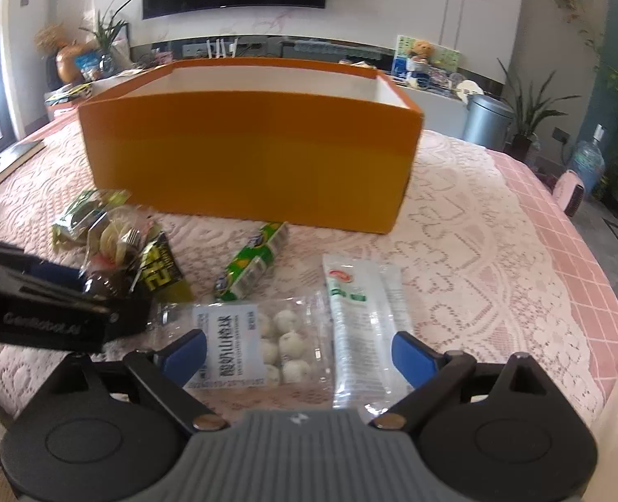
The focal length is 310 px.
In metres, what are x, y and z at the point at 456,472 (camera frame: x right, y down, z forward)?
(0.026, 0.039, 0.039)

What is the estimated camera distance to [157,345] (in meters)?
0.166

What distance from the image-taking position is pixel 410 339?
0.397ft

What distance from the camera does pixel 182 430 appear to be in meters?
0.055

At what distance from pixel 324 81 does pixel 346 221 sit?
22.1 centimetres

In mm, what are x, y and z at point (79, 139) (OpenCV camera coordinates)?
(-410, -205, 410)

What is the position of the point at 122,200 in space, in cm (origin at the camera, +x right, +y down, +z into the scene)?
(-15.5, -4.3, 22.1)

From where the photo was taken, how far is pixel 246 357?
14.9 cm

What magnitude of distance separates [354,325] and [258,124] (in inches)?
5.97

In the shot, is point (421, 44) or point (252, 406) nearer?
point (252, 406)

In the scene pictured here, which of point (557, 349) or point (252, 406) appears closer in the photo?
point (252, 406)

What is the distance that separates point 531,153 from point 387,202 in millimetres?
1951

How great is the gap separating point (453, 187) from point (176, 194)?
1.058 feet

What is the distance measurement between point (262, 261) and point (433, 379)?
0.150 metres

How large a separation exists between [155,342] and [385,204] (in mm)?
199

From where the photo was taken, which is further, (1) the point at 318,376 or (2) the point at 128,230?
(2) the point at 128,230

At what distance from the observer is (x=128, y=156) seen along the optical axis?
0.222m

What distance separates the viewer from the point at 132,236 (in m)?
0.186

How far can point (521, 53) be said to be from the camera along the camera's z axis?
1268 millimetres

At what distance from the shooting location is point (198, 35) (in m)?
1.522

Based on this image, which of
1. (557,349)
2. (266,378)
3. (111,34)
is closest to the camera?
(266,378)

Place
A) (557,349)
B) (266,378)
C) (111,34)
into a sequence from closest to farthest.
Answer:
(266,378), (557,349), (111,34)

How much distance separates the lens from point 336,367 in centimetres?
16.1
